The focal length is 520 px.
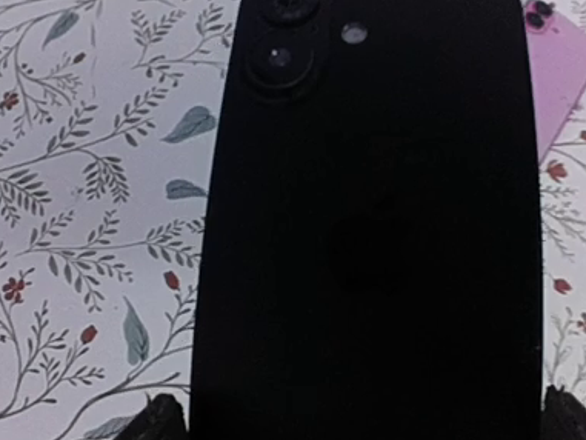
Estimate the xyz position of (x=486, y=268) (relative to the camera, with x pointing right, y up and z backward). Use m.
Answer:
(0.038, -0.010, -0.100)

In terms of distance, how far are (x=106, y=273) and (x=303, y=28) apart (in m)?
0.182

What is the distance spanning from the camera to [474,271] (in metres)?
0.100

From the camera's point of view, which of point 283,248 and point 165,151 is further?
point 165,151

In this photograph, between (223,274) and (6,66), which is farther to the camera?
(6,66)

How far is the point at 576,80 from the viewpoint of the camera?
0.313m

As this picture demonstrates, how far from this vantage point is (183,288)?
255mm

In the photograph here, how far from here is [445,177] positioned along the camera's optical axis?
0.342 ft

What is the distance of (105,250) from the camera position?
0.258 meters

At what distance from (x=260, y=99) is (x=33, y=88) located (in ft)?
0.767

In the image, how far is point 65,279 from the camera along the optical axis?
25.1 cm

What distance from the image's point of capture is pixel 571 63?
31.8 cm

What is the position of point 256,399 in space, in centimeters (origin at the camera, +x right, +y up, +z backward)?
(-0.8, -3.7, -10.4)

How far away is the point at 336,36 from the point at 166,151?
0.594 ft

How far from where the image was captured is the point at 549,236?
0.919 feet

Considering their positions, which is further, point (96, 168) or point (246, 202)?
point (96, 168)

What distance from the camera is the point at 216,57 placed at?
0.992ft

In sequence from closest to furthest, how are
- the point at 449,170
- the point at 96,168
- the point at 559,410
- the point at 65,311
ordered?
the point at 559,410
the point at 449,170
the point at 65,311
the point at 96,168

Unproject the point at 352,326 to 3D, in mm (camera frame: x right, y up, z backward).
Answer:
(12, -21, -102)

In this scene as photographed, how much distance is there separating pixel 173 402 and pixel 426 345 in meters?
0.051

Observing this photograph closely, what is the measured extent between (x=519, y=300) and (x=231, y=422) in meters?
0.064

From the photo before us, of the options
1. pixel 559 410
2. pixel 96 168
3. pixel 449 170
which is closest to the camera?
pixel 559 410

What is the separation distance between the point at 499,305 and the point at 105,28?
0.295 metres
